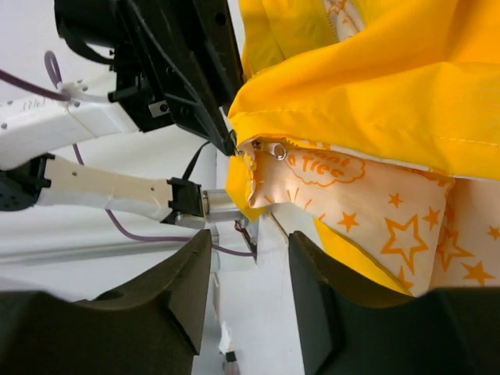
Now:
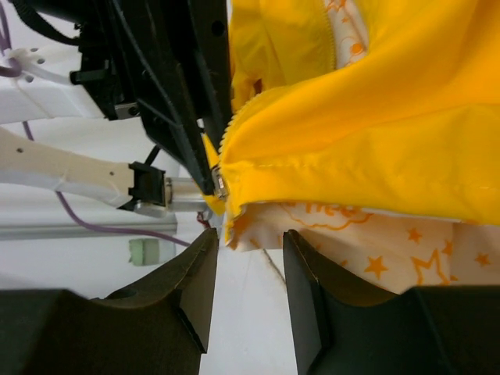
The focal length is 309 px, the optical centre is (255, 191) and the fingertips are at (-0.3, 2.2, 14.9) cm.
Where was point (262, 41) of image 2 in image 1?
[274, 51]
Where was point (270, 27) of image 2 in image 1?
[279, 38]
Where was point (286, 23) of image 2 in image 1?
[293, 32]
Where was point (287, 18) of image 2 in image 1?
[293, 27]
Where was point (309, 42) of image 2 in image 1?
[315, 45]
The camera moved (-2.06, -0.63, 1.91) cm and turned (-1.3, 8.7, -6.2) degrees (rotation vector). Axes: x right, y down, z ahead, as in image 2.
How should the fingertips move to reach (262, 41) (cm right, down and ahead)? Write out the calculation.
In image 1: (274, 51)
Lens distortion: small
Without the rotation = (274, 51) rotated by (1.3, -8.7, 6.2) degrees = (243, 43)
Shift in x = 243 - 262 = -19 px
Pixels from centre = 243 - 255 = -12 px
Depth = (focal length × move right - pixels from centre × move ahead) / shift = (309 × (-2.06) - (-12) × 1.91) / (-19) = (-636.54 - (-22.92)) / (-19) = -613.62 / (-19) = 32.3 cm
Right of the camera ≈ 0.8 cm
Down from the camera ≈ -15.9 cm
From the fingertips = (right, down, depth) - fingertips = (0.8, -15.9, 32.3) - (-0.3, 2.2, 14.9) = (1.1, -18.1, 17.4) cm
Would the fingertips close on that exact spot? no
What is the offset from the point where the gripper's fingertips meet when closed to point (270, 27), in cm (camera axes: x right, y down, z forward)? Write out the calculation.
In image 1: (279, 38)
Lens distortion: small
Without the rotation = (279, 38) rotated by (1.3, -8.7, 6.2) degrees = (249, 31)
Shift in x = 249 - 270 = -21 px
Pixels from centre = 249 - 255 = -6 px
Depth = (focal length × move right - pixels from centre × move ahead) / shift = (309 × (-2.06) - (-6) × 1.91) / (-21) = (-636.54 - (-11.46)) / (-21) = -625.08 / (-21) = 29.8 cm
Right of the camera ≈ 1.5 cm
Down from the camera ≈ -16.0 cm
From the fingertips = (right, down, depth) - fingertips = (1.5, -16.0, 29.8) - (-0.3, 2.2, 14.9) = (1.8, -18.2, 14.9) cm
Would the fingertips close on that exact spot? no
